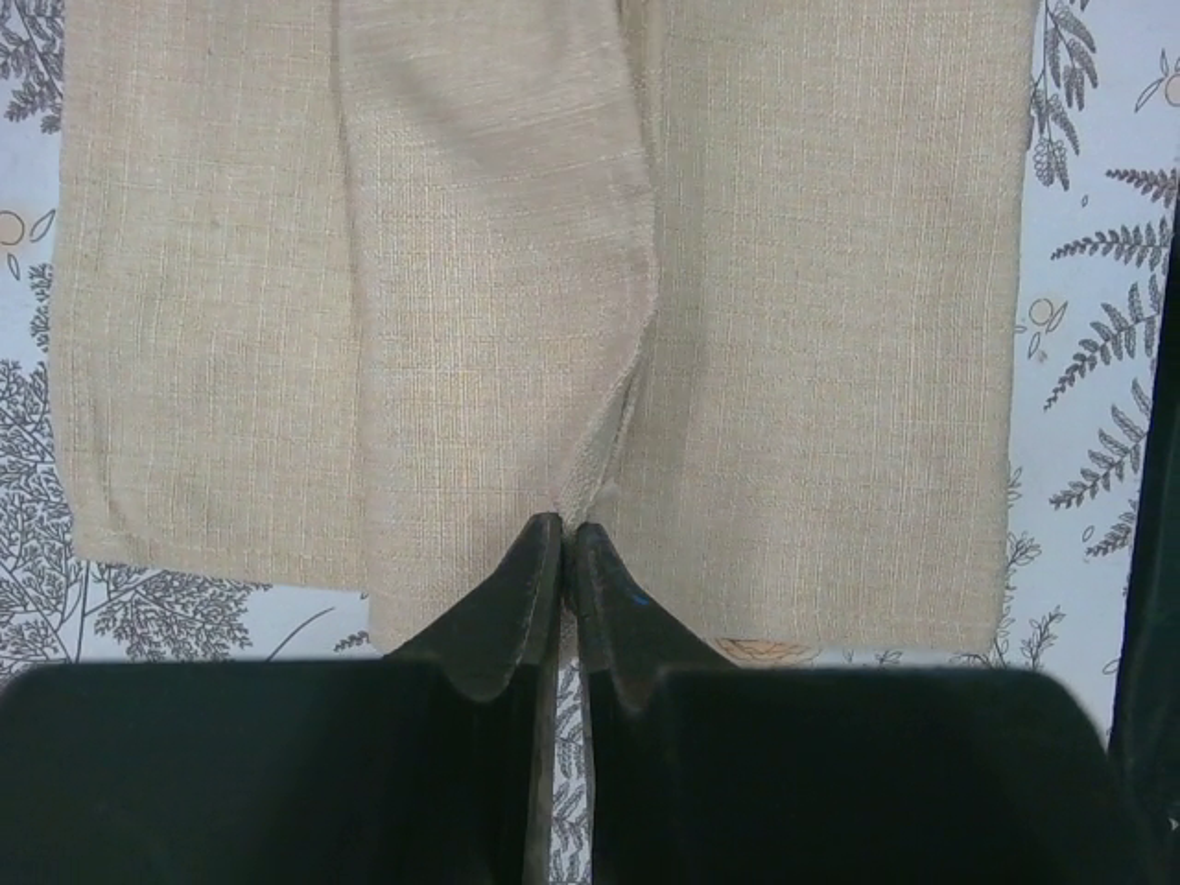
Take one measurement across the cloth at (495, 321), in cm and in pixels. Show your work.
Real size ≈ 25.9 cm
Opposite edges: (52, 319), (1011, 325)
Apparent size = √((1011 − 52)² + (325 − 319)²) = 959 px
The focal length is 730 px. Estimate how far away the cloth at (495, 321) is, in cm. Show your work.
Depth = focal length × real size / apparent size = 730 × 25.9 / 959 = 19.7 cm
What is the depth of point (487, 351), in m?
0.182
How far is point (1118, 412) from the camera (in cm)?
21.1
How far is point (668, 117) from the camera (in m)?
0.189
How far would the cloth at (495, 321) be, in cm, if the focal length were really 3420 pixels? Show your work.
Depth = focal length × real size / apparent size = 3420 × 25.9 / 959 = 92.4 cm
